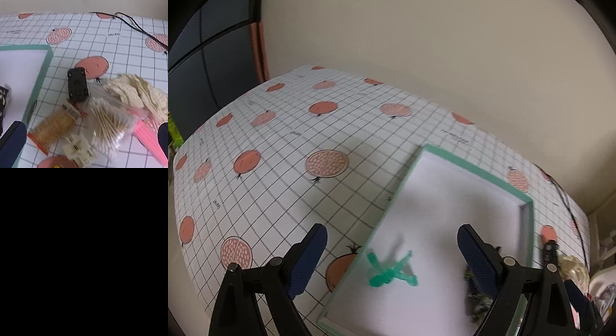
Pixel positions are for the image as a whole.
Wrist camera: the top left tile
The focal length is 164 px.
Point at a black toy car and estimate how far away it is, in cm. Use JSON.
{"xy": [78, 85], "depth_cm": 29.8}
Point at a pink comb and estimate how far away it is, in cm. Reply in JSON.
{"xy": [149, 139], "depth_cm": 21.2}
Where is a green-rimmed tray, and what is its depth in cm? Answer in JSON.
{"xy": [40, 82], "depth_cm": 34.5}
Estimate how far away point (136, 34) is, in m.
0.379
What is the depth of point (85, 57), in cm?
37.0
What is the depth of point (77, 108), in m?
0.282
